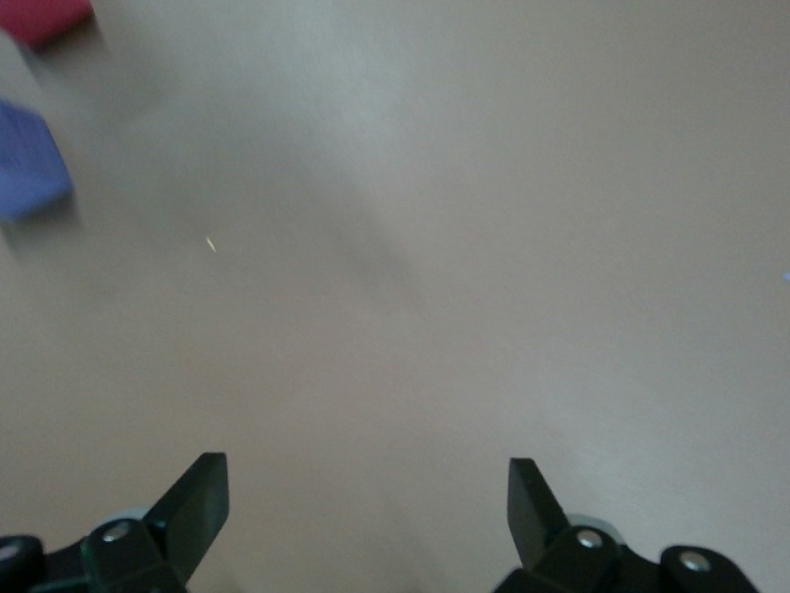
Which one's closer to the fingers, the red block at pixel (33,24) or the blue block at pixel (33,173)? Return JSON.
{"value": "blue block"}
